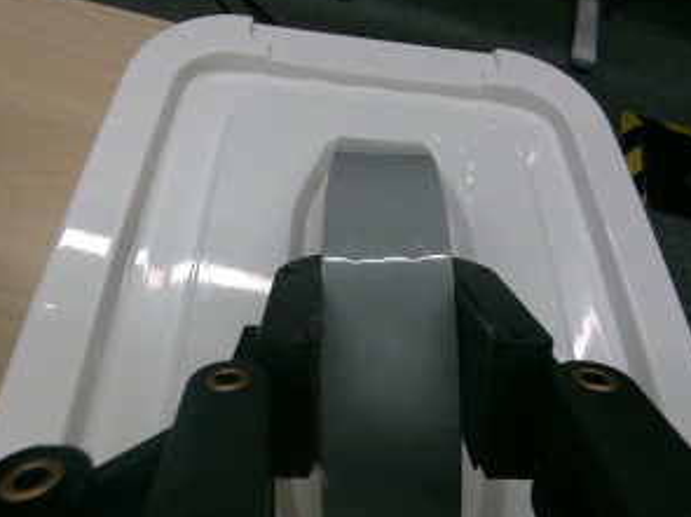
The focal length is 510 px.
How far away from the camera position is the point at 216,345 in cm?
17.1

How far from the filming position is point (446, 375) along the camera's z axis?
8.9 centimetres

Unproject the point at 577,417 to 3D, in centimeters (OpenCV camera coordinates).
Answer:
(2.9, 2.0, 6.4)

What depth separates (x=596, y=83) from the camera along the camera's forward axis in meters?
1.512

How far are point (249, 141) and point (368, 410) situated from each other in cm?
15.5

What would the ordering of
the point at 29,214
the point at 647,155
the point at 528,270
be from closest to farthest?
the point at 528,270
the point at 29,214
the point at 647,155

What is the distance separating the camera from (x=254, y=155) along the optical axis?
0.695 feet

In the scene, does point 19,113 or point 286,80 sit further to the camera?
point 19,113

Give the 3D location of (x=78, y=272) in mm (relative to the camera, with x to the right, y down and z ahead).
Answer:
(-88, 5, 165)

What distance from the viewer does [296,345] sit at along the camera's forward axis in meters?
0.074

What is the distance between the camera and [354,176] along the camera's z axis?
124 millimetres

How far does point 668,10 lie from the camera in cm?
180.3

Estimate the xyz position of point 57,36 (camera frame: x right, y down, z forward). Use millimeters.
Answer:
(-203, -157, 354)

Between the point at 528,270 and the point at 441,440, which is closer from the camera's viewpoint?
the point at 441,440

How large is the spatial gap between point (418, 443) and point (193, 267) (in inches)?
4.77

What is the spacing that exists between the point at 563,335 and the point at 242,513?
167 millimetres

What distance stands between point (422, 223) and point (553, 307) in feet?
0.360

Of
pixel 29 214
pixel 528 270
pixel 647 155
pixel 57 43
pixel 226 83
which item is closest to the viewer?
pixel 528 270

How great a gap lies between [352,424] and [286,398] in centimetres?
1.7

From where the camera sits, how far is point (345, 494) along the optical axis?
8.6cm

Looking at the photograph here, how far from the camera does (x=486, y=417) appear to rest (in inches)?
3.10

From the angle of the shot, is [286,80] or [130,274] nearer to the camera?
[130,274]

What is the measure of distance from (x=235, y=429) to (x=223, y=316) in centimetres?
11.9
